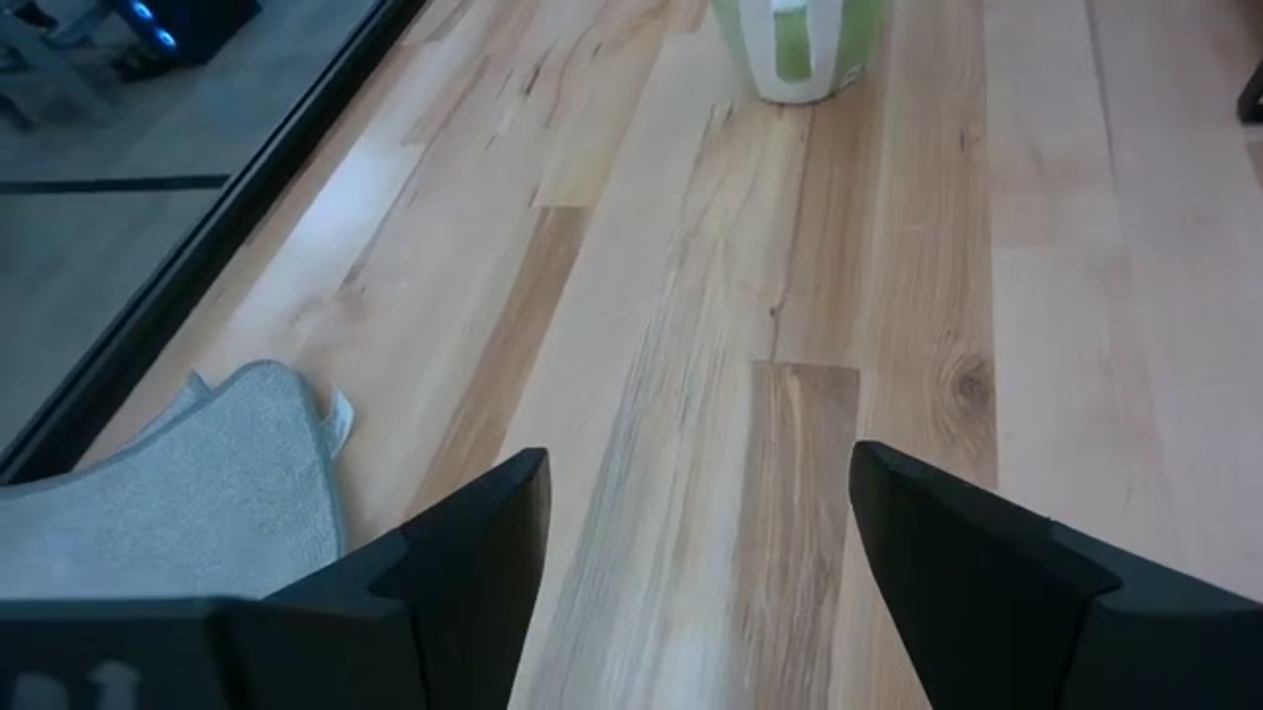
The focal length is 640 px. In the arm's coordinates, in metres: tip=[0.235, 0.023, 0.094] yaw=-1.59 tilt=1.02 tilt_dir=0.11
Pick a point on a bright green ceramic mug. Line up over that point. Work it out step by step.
Bright green ceramic mug: at (800, 42)
Spot straight below the gripper: (750, 636)
Gap right in the picture ≈ 0.052 m
Gap up in the picture ≈ 0.224 m
Picture right, in the arm's axes = (cos(yaw), sin(yaw)) = (cos(-1.59), sin(-1.59)) = (-0.019, -1.000)
Picture up, in the arm's axes = (-sin(yaw), cos(yaw)) = (1.000, -0.019)
Move = gap right × picture right + gap up × picture up = 0.052 × (-0.019, -1.000) + 0.224 × (1.000, -0.019) = (0.223, -0.056) m
New position = tip + move = (0.235, 0.023) + (0.223, -0.056) = (0.458, -0.033) m
Length of the move = √(0.223² + (-0.056)²) = 0.230 m
Lined up already (within 0.02 m)? 0.230 ≥ 0.02, so no
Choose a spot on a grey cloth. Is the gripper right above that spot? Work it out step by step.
Grey cloth: at (200, 515)
Spot straight below the gripper: (750, 636)
Gap right in the picture ≈ -0.213 m
Gap up in the picture ≈ 0.056 m
Picture right, in the arm's axes = (cos(yaw), sin(yaw)) = (cos(-1.59), sin(-1.59)) = (-0.019, -1.000)
Picture up, in the arm's axes = (-sin(yaw), cos(yaw)) = (1.000, -0.019)
Move = gap right × picture right + gap up × picture up = -0.213 × (-0.019, -1.000) + 0.056 × (1.000, -0.019) = (0.060, 0.212) m
New position = tip + move = (0.235, 0.023) + (0.060, 0.212) = (0.295, 0.235) m
Length of the move = √(0.060² + 0.212²) = 0.220 m
Lined up (within 0.02 m)? 0.220 ≥ 0.02, so no
